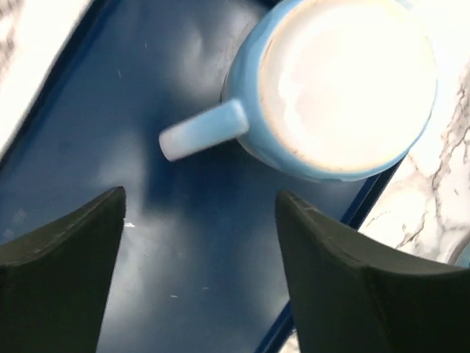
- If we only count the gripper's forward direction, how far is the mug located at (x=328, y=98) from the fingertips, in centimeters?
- 1.9 centimeters
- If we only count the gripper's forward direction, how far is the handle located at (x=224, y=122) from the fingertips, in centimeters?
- 2.0 centimeters
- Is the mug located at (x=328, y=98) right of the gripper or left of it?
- Right
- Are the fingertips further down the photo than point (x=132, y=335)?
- No
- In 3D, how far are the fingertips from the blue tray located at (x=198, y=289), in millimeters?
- 108 millimeters
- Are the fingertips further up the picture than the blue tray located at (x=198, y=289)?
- Yes
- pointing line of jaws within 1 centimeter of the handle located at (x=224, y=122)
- No
